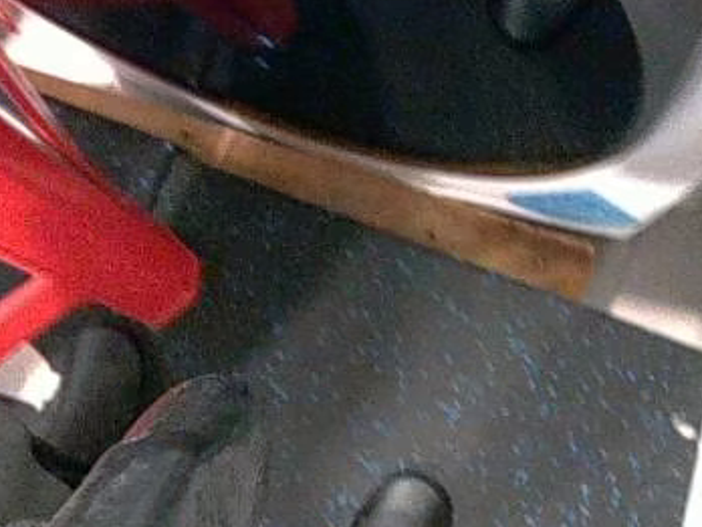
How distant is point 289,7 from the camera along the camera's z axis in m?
0.643

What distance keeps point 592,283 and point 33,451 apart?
49.5cm

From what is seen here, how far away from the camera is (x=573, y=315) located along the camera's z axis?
0.630 m

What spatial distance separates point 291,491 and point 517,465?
0.181 meters

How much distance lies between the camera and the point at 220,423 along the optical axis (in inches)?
3.17

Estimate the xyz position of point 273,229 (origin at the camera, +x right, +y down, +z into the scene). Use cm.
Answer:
(-6.2, -2.7, 67.9)

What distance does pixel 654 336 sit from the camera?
61.7 centimetres

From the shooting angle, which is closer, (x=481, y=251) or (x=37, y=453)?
(x=37, y=453)

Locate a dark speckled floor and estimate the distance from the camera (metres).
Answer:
(473, 382), 0.634 metres

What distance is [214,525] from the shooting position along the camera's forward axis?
75 mm

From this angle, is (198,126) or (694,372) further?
(198,126)

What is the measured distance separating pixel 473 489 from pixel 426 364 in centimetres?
10.5

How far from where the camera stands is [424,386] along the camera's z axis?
0.639m

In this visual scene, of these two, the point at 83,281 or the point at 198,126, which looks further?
the point at 198,126

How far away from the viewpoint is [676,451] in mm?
602

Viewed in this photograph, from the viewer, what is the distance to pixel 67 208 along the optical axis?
0.525 meters

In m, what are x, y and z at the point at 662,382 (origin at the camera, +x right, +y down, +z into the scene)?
(0.242, 0.092, 0.611)

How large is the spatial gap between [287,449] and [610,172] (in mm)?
328
